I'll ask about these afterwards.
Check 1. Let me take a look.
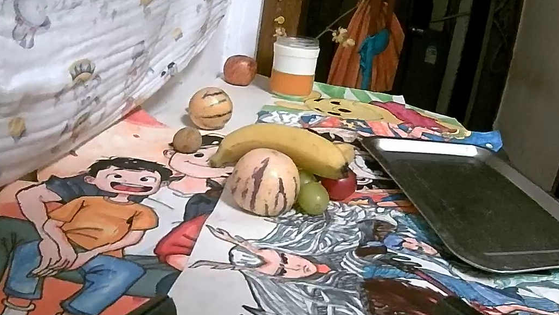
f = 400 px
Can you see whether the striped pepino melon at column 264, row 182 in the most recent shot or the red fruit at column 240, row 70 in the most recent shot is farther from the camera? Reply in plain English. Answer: Of the pair the striped pepino melon at column 264, row 182 in the most recent shot and the red fruit at column 240, row 70 in the most recent shot, the one farther out is the red fruit.
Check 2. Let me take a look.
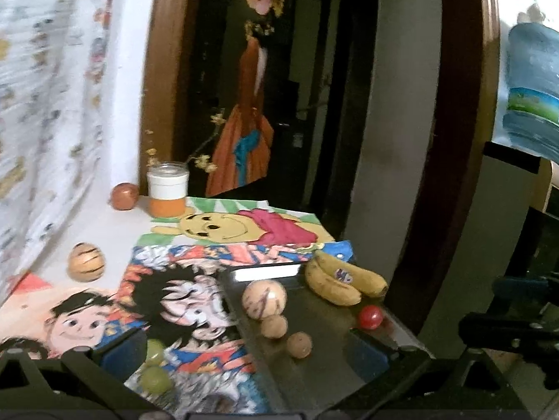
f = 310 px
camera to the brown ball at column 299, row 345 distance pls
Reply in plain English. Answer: The camera sees the brown ball at column 299, row 345 at a depth of 31.4 centimetres.
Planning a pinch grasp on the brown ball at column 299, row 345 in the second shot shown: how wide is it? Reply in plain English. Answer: To fit around the brown ball at column 299, row 345 in the second shot shown, the fingers should spread 2.9 centimetres.
